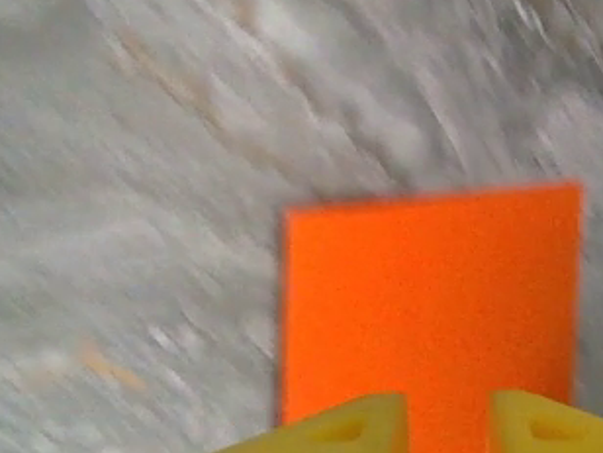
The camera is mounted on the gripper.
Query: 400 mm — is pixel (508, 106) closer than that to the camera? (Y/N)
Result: Y.
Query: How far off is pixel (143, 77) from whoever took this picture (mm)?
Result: About 140 mm.
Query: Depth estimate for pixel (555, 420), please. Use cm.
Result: Somewhere near 7.9 cm.
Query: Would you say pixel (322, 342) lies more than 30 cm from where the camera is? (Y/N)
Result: N.
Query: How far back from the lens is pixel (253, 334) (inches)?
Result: 6.4 in, roughly.
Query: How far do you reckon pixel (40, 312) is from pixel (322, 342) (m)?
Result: They're about 0.058 m apart.
